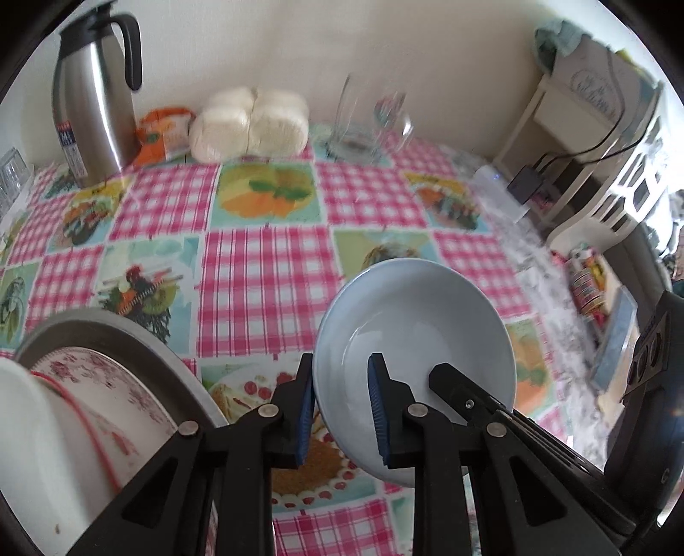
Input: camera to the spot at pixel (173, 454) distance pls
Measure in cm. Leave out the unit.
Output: 5.4
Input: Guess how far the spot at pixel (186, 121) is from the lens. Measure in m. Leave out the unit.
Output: 0.264
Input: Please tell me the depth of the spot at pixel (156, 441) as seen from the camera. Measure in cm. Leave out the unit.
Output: 11.0
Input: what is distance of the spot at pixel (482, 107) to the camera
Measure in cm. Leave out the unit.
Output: 39.6
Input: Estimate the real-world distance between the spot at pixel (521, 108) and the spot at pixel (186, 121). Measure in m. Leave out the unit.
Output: 0.677
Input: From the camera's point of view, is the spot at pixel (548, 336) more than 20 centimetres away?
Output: Yep
